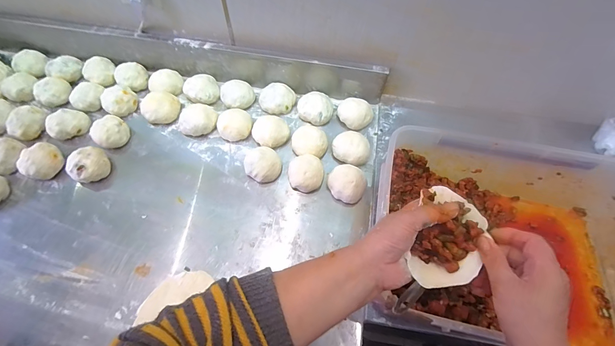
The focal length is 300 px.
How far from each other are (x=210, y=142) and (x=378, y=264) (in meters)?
0.484

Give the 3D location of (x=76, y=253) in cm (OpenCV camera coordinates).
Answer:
(-40.8, 14.2, 53.5)

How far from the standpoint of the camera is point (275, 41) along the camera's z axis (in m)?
0.652

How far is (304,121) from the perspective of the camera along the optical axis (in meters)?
0.699

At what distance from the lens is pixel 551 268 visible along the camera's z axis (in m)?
0.280

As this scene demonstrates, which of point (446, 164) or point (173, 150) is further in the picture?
point (173, 150)

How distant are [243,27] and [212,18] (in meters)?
0.102

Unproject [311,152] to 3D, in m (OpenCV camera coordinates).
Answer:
(0.008, -0.043, 0.625)

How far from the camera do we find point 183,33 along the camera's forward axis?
68.7 cm

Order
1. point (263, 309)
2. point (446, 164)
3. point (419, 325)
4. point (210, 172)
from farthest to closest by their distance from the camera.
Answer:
point (210, 172) > point (446, 164) > point (419, 325) > point (263, 309)

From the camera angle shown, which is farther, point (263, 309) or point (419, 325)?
point (419, 325)

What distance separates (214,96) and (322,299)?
1.834 feet

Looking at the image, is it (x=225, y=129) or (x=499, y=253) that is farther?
(x=225, y=129)

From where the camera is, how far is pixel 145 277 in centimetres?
51.8

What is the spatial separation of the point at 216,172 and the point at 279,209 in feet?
0.513

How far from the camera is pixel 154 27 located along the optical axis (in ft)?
2.196

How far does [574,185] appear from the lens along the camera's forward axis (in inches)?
21.13

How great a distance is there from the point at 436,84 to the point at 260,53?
40.9cm

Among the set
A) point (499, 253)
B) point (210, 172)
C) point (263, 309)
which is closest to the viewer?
point (263, 309)

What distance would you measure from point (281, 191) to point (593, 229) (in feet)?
1.949

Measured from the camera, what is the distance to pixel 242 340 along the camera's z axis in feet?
0.858

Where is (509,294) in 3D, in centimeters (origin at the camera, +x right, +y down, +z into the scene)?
(18.9, 11.3, 28.3)

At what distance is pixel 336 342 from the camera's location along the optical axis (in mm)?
477
